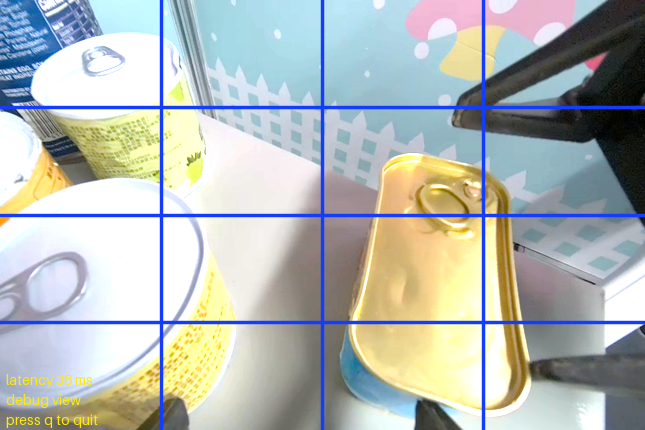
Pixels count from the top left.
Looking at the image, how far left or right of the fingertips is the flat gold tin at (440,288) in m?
Right 0.053 m
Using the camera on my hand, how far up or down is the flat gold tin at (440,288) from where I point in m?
Up 0.029 m
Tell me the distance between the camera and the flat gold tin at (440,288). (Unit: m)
Roughly 0.105 m
